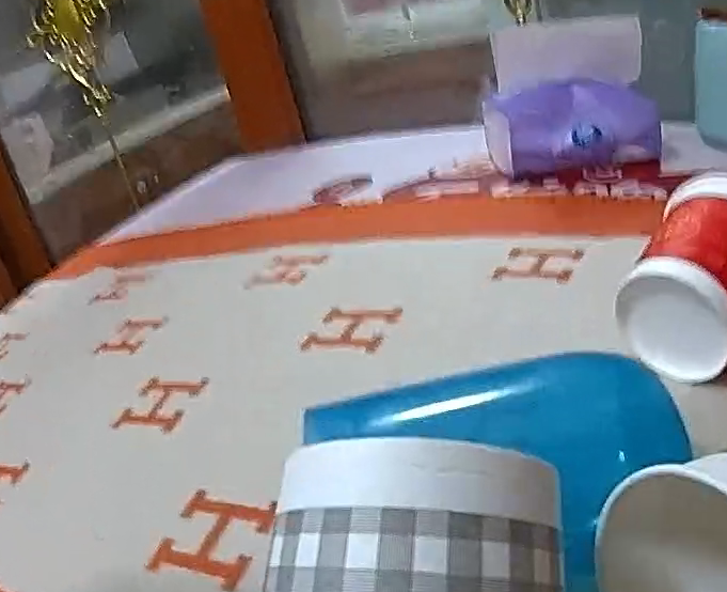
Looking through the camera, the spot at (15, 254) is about 49.3 inches away.
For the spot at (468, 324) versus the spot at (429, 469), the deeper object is the spot at (468, 324).
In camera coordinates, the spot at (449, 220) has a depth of 18.2 inches.
